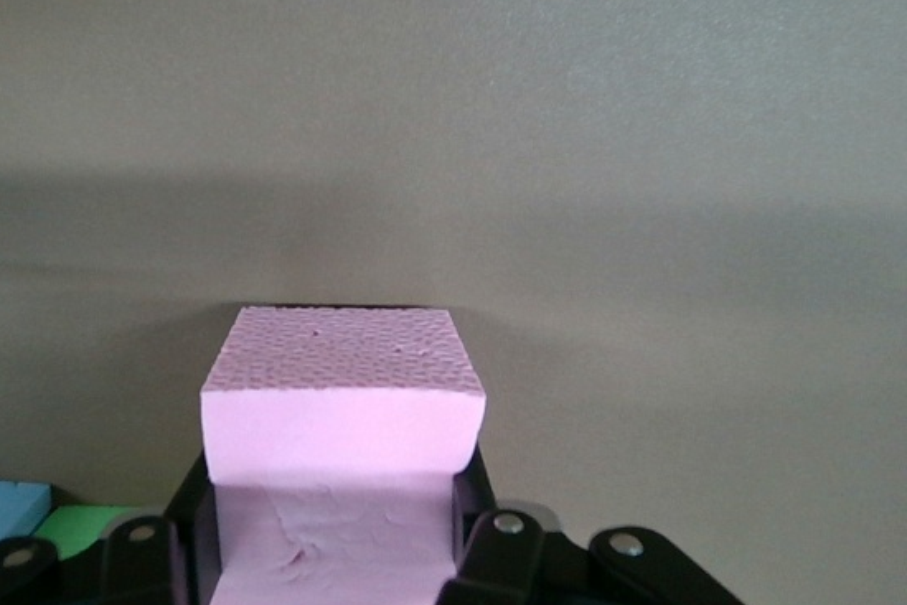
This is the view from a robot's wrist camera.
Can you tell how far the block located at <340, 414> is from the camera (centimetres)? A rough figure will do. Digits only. 13
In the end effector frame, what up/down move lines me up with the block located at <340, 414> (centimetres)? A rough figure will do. 3 up
